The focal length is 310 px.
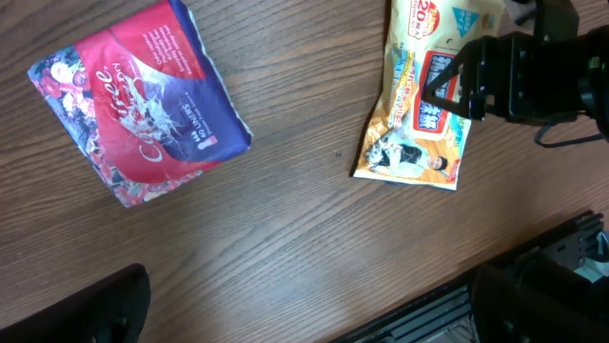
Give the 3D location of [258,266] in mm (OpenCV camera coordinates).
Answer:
(-55, 110, 362)

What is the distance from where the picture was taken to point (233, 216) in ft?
1.110

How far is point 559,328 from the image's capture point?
0.061 metres

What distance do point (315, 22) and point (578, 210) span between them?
0.496 metres

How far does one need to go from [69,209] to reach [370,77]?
0.331m

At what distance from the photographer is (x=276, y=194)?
1.131 feet

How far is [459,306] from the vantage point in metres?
0.450

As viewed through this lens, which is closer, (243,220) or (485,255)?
(243,220)

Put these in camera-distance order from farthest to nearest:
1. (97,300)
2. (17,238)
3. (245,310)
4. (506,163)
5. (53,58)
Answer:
1. (506,163)
2. (245,310)
3. (17,238)
4. (53,58)
5. (97,300)

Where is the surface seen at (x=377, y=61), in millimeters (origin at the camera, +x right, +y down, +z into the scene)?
(78, -120, 335)

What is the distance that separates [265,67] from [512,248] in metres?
0.444

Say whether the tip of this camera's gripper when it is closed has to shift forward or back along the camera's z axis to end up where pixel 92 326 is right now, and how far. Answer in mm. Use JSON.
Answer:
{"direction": "back", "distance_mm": 23}

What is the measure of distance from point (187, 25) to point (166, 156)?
10.3cm

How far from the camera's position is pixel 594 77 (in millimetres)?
210

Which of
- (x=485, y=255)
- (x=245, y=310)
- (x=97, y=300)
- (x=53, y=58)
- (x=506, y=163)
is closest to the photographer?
(x=97, y=300)

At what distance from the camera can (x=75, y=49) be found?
8.62 inches

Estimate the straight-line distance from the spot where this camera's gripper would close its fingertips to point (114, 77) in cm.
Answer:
21.7

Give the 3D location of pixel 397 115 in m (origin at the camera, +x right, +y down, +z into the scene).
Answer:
(0.099, -0.061, 0.332)

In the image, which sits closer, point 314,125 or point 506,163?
point 314,125

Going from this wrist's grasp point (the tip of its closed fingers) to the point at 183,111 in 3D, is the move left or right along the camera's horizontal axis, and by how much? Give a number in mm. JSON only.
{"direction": "left", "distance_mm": 96}

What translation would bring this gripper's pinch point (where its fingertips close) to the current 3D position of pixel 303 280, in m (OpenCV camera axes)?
(-0.002, 0.100, 0.288)

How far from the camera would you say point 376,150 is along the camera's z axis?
34.1 cm

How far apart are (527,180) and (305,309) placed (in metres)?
0.358

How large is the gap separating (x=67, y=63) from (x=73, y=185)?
0.124m

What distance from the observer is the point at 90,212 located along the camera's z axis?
11.80 inches

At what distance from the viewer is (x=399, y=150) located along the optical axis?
0.344m

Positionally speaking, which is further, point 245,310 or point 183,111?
point 245,310
